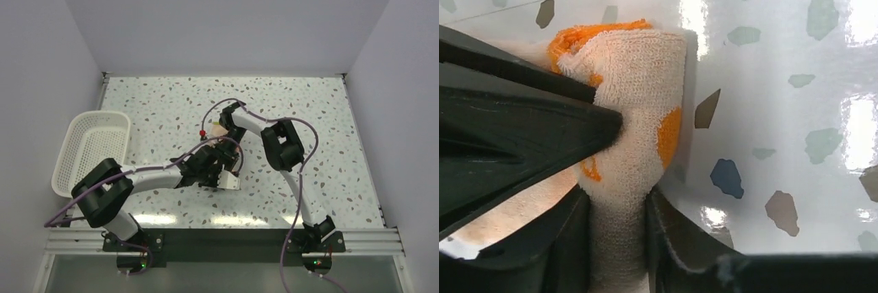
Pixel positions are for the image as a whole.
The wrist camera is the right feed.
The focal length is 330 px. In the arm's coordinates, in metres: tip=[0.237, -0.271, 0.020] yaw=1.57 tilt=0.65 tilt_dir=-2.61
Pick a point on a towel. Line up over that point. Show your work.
Towel: at (632, 86)
Spot straight below the gripper: (628, 176)
Offset right in the image: about 0.012 m
Offset up in the image: about 0.048 m
Image right, in the arm's axes = (cos(yaw), sin(yaw)) = (cos(1.57), sin(1.57)) = (0.001, 1.000)
Image up, in the arm's axes = (-sin(yaw), cos(yaw)) = (-1.000, 0.001)
Move = offset right * image right + offset up * image up = 0.012 * (0.001, 1.000) + 0.048 * (-1.000, 0.001) = (-0.048, 0.012) m
Target = tip + move = (0.237, -0.271) + (-0.048, 0.012) = (0.189, -0.259) m
Distance to move = sqrt((-0.048)^2 + 0.012^2) = 0.049 m
Already lined up (within 0.02 m)? 0.049 >= 0.02, so no
